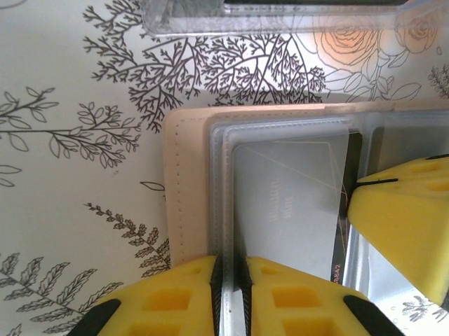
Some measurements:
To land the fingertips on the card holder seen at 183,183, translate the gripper one centimetre left, three centimetres up and zero centimetres forward.
